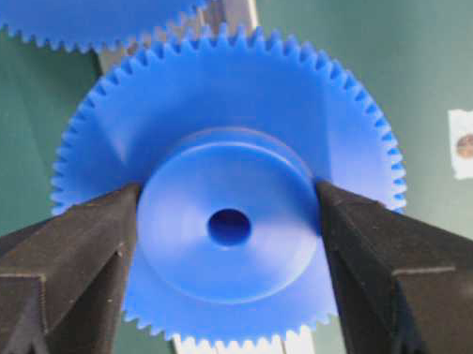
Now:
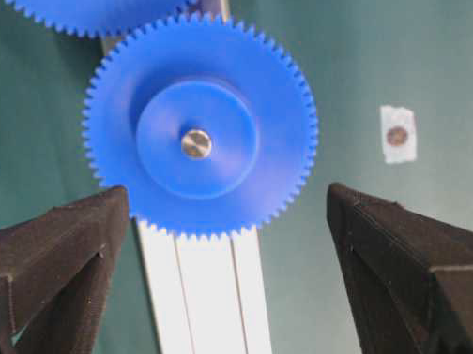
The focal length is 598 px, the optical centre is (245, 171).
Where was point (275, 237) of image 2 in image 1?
hidden
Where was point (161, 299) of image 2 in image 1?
[191, 350]
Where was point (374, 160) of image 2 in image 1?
[442, 176]
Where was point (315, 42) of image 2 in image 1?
[366, 37]
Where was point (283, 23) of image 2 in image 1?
[325, 16]
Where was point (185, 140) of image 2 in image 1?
moved
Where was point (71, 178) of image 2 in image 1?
hidden
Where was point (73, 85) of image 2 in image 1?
[68, 108]
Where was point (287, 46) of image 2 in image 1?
[330, 44]
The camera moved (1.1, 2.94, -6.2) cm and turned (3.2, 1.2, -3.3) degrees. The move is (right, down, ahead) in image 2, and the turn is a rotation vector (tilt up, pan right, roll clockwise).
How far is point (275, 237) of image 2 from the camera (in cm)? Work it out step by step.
Match in image 1: hidden, so can't triangulate
Depth by eye ≈ 35.8 cm
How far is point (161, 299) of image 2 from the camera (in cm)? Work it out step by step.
Match in image 1: (191, 350)
Lens distortion: small
Corrected for the turn = (191, 350) rotated by (-3.2, -1.2, 3.3) degrees = (166, 384)
Shift in y = 384 − 299 = 85 px
Pixels from centre = 384 − 171 = 213 px
Depth = (focal length × move down − pixels from centre × move ahead) / shift = (598 × 2.94 − 213 × (-6.2)) / 85 = (1758.12 − (-1320.6)) / 85 = 3078.72 / 85 = 36.2 cm
